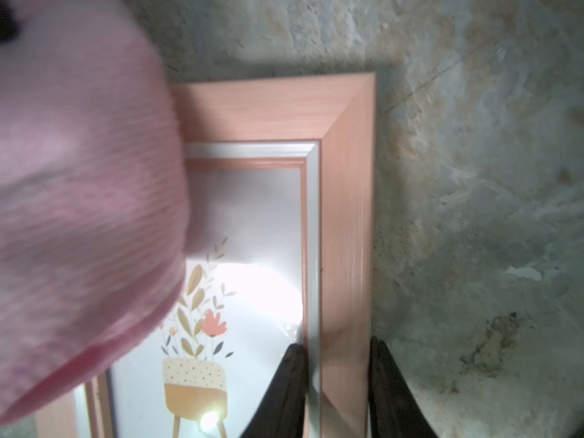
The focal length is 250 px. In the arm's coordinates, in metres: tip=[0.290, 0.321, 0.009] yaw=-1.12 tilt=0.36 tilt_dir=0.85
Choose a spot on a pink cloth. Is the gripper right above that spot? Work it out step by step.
Pink cloth: pixel (81, 190)
Going straight down, the gripper lands at: (330, 357)
Gap right in the picture ~ -0.050 m
Gap up in the picture ~ 0.061 m
Picture right, in the arm's axes = (cos(yaw), sin(yaw)) = (cos(-1.12), sin(-1.12)) = (0.436, -0.900)
Picture up, in the arm's axes = (-sin(yaw), cos(yaw)) = (0.900, 0.436)
Move = gap right * picture right + gap up * picture up = -0.050 * (0.436, -0.900) + 0.061 * (0.900, 0.436) = (0.033, 0.072) m
Target = tip + move = (0.290, 0.321) + (0.033, 0.072) = (0.323, 0.393) m
Distance to move = sqrt(0.033**2 + 0.072**2) = 0.079 m
Lined up (within 0.02 m)? 0.079 >= 0.02, so no
